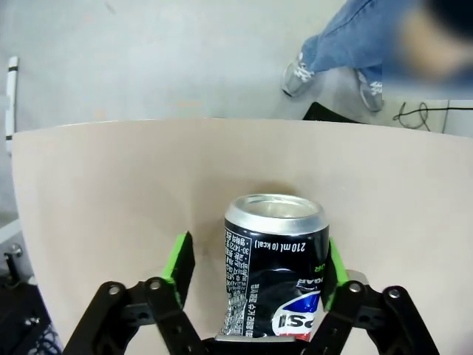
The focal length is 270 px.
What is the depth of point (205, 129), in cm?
14.8
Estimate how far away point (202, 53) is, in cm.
87.9
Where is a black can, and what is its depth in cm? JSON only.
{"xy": [276, 233], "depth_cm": 10.8}
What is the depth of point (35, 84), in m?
0.890
